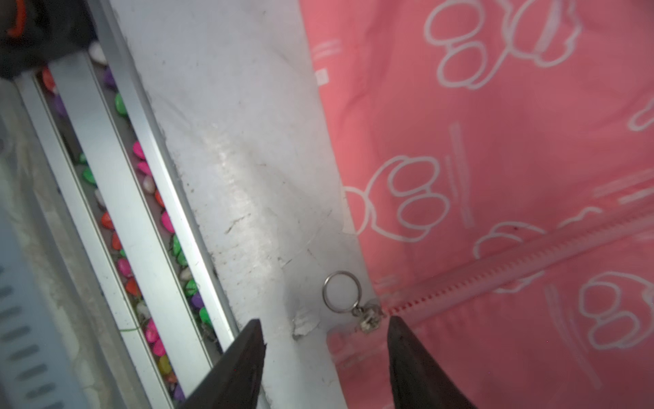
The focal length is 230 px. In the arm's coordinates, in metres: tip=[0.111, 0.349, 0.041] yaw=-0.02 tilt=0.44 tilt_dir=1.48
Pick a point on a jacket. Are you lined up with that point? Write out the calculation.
Jacket: at (495, 158)
Spot straight below the gripper: (322, 300)
Offset right in the picture ≈ 0.087 m
Offset up in the picture ≈ 0.071 m
Picture right, in the arm's axes = (cos(yaw), sin(yaw)) = (cos(-0.02), sin(-0.02)) = (1.000, -0.020)
Picture up, in the arm's axes = (-sin(yaw), cos(yaw)) = (0.020, 1.000)
Move = offset right · picture right + offset up · picture up = 0.087 · (1.000, -0.020) + 0.071 · (0.020, 1.000) = (0.088, 0.069) m
New position = tip + move = (0.111, 0.349) + (0.088, 0.069) = (0.199, 0.418) m
Length of the move = √(0.088² + 0.069²) = 0.112 m
Lined up (within 0.02 m)? 0.112 ≥ 0.02, so no
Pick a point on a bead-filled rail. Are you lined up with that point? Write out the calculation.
Bead-filled rail: at (141, 198)
Spot straight below the gripper: (322, 300)
Offset right in the picture ≈ -0.093 m
Offset up in the picture ≈ 0.051 m
Picture right, in the arm's axes = (cos(yaw), sin(yaw)) = (cos(-0.02), sin(-0.02)) = (1.000, -0.020)
Picture up, in the arm's axes = (-sin(yaw), cos(yaw)) = (0.020, 1.000)
Move = offset right · picture right + offset up · picture up = -0.093 · (1.000, -0.020) + 0.051 · (0.020, 1.000) = (-0.092, 0.053) m
New position = tip + move = (0.111, 0.349) + (-0.092, 0.053) = (0.019, 0.402) m
Length of the move = √((-0.092)² + 0.053²) = 0.106 m
Lined up (within 0.02 m)? 0.106 ≥ 0.02, so no
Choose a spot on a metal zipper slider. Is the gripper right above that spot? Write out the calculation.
Metal zipper slider: at (369, 318)
Spot straight below the gripper: (322, 300)
Offset right in the picture ≈ 0.025 m
Offset up in the picture ≈ -0.009 m
Picture right, in the arm's axes = (cos(yaw), sin(yaw)) = (cos(-0.02), sin(-0.02)) = (1.000, -0.020)
Picture up, in the arm's axes = (-sin(yaw), cos(yaw)) = (0.020, 1.000)
Move = offset right · picture right + offset up · picture up = 0.025 · (1.000, -0.020) + (-0.009) · (0.020, 1.000) = (0.025, -0.009) m
New position = tip + move = (0.111, 0.349) + (0.025, -0.009) = (0.136, 0.340) m
Length of the move = √(0.025² + (-0.009)²) = 0.027 m
Lined up (within 0.02 m)? 0.027 ≥ 0.02, so no
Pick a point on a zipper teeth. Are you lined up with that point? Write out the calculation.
Zipper teeth: at (513, 261)
Spot straight below the gripper: (322, 300)
Offset right in the picture ≈ 0.102 m
Offset up in the picture ≈ 0.021 m
Picture right, in the arm's axes = (cos(yaw), sin(yaw)) = (cos(-0.02), sin(-0.02)) = (1.000, -0.020)
Picture up, in the arm's axes = (-sin(yaw), cos(yaw)) = (0.020, 1.000)
Move = offset right · picture right + offset up · picture up = 0.102 · (1.000, -0.020) + 0.021 · (0.020, 1.000) = (0.102, 0.019) m
New position = tip + move = (0.111, 0.349) + (0.102, 0.019) = (0.213, 0.368) m
Length of the move = √(0.102² + 0.019²) = 0.104 m
Lined up (within 0.02 m)? 0.104 ≥ 0.02, so no
